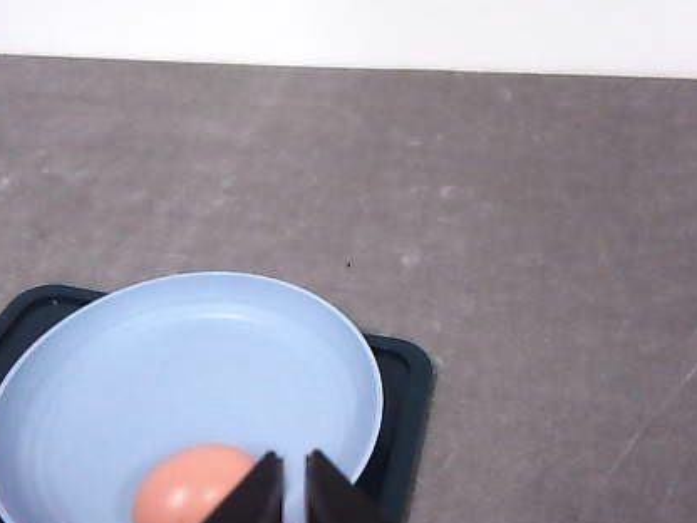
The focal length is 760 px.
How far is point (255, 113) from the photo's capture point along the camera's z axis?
0.685 m

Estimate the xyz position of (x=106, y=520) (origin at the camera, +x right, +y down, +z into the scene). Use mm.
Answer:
(-115, 124, 351)

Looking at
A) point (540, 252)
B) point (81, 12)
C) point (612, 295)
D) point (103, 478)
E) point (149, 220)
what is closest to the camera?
point (103, 478)

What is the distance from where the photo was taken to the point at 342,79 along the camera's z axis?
2.401 ft

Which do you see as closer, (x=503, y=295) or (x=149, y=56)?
(x=503, y=295)

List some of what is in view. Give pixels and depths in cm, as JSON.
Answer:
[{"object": "egg", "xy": [185, 495], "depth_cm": 32.1}]

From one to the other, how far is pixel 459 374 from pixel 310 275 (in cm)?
12.6

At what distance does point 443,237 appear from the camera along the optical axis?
21.09 inches

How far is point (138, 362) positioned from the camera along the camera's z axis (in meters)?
0.427

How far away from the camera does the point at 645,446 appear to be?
0.396 m

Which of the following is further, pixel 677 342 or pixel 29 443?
pixel 677 342

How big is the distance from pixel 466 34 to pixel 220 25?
23.6 centimetres

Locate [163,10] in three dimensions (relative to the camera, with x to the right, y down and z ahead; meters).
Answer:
(-0.182, -0.246, 0.747)

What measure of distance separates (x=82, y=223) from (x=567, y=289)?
1.133 ft

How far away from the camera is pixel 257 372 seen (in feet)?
1.392

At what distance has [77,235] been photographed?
1.786 ft

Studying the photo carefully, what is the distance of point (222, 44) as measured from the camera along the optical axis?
2.491 feet

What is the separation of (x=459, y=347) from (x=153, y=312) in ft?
0.603
